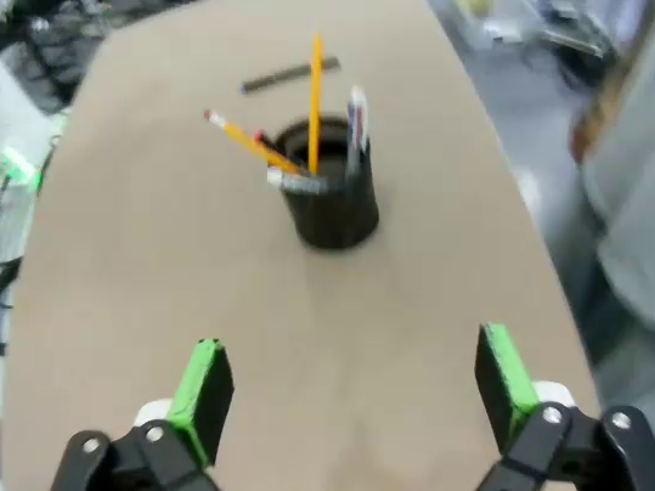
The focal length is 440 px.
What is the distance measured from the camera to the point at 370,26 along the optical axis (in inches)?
22.80

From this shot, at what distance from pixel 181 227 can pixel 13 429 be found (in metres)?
0.306

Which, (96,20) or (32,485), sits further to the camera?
(96,20)

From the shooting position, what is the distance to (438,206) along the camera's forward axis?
1.345 feet

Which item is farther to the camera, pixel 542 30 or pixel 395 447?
pixel 542 30

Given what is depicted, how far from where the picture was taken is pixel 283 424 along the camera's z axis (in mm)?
337

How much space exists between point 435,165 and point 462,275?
0.407 ft

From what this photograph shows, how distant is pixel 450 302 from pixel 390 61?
0.332 meters

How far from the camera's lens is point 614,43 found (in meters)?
1.522

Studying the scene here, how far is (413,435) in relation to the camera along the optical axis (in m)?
0.314

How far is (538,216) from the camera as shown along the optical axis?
1358 millimetres

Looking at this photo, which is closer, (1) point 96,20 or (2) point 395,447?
(2) point 395,447

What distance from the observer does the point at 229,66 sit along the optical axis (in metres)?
0.587

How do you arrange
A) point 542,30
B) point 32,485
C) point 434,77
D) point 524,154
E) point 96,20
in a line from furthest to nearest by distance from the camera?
point 96,20
point 542,30
point 524,154
point 434,77
point 32,485

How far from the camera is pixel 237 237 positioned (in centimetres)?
43.2

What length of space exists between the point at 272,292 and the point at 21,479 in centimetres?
35.4

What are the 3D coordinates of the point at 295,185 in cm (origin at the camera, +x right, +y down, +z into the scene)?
(-2.4, -4.5, 32.6)

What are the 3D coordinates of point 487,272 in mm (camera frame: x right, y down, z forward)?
(140, 24, 368)

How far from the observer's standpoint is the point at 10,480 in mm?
343

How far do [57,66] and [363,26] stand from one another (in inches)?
96.74

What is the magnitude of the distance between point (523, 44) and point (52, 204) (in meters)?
2.043

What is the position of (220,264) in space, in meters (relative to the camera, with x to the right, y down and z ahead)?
(-0.104, 0.018, 0.420)

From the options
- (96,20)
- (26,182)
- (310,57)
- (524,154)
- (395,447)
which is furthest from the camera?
(96,20)
